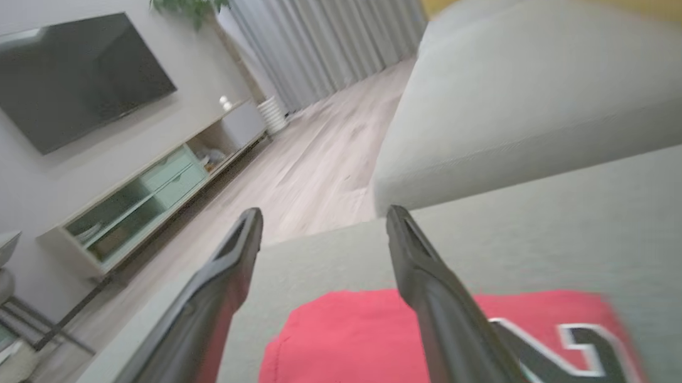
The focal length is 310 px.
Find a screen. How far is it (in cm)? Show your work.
Pixel: (68, 76)
Opposite edges: (44, 26), (94, 130)
Apparent span = sqrt((94 - 44)^2 + (130 - 26)^2) = 115 px
Physical span: about 76.2 cm
Distance = focal length * physical span / apparent span = 310 * 76.2 / 115 = 205.4 cm
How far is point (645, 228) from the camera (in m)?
0.205
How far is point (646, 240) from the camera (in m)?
0.197
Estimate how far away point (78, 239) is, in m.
1.730
